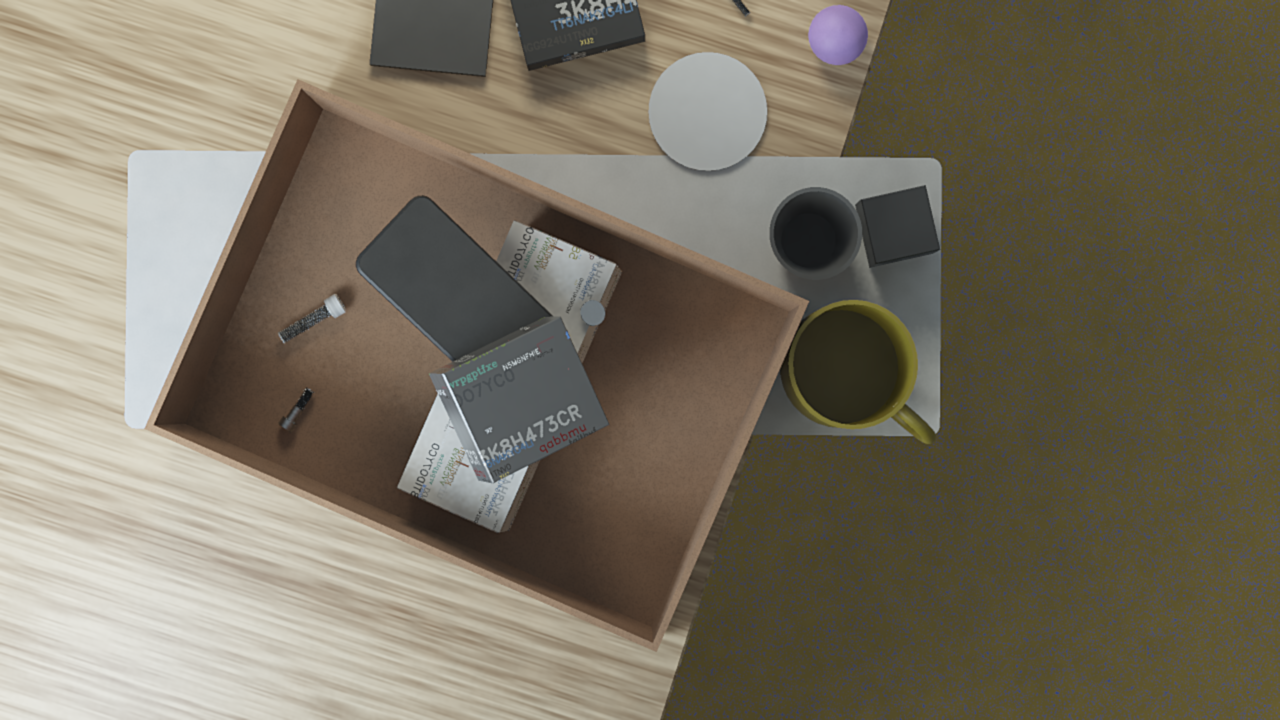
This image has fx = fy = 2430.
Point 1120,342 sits 8.1 ft from the camera.
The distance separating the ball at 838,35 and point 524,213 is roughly 0.9 ft.
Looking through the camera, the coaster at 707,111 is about 5.8 ft away.
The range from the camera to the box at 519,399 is 5.4 ft.
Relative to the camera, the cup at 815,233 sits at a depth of 5.8 ft.
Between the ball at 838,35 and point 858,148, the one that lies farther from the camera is point 858,148.
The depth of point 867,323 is 5.8 ft.
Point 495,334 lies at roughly 5.5 ft from the camera.
